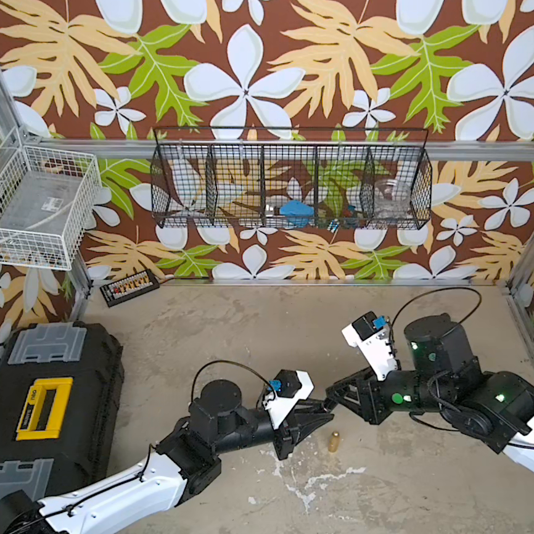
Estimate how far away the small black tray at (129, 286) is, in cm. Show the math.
Edge pixels: (103, 296), (155, 277)
True size ~ 14.2 cm
Size in pixels = sqrt((155 - 103)**2 + (296 - 277)**2) = 55 px
Focal length ~ 450 px
Distance from the camera = focal length * true size / size in pixels = 450 * 14.2 / 55 = 116.2 cm
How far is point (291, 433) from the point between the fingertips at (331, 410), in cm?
9.6
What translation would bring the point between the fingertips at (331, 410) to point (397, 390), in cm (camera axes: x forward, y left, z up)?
-12.2, -7.4, 5.0
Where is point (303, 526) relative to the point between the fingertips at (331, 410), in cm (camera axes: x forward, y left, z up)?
11.1, 3.9, -23.4
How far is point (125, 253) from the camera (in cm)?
119.4
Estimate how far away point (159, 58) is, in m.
0.824
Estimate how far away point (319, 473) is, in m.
0.905
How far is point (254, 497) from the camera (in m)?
0.873
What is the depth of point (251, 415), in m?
0.676
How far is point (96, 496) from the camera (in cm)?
49.9
